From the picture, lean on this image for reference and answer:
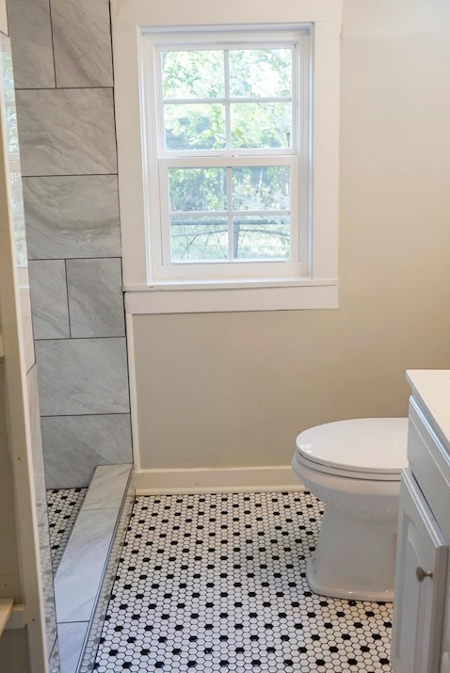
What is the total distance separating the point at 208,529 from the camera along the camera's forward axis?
250cm

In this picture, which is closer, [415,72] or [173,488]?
[415,72]

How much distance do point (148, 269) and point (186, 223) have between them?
244mm

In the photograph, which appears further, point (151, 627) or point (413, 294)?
point (413, 294)

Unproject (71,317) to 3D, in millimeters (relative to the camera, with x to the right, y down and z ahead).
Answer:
(-603, -75, 2551)

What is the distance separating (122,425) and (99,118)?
1.21 meters

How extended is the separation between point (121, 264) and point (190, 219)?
12.8 inches

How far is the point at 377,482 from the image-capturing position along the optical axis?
1.91 m

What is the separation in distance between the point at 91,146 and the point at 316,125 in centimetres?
84

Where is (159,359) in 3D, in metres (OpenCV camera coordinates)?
(-0.26, 0.09, 2.61)

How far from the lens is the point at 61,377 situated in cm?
262

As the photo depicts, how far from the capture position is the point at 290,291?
2525 mm

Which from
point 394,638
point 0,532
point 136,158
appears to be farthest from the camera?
point 136,158

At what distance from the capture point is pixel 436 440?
4.14 ft

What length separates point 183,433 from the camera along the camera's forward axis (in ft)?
8.84

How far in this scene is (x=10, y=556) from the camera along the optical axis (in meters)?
1.30

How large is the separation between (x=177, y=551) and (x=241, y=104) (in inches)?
66.2

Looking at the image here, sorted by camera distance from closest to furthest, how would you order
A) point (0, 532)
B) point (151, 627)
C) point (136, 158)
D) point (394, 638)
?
point (0, 532) → point (394, 638) → point (151, 627) → point (136, 158)

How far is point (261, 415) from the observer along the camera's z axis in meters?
2.67

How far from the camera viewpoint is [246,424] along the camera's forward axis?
269 centimetres

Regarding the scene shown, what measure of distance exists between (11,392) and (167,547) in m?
1.36

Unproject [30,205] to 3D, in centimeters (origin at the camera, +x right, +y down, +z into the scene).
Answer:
(-73, -50, 244)
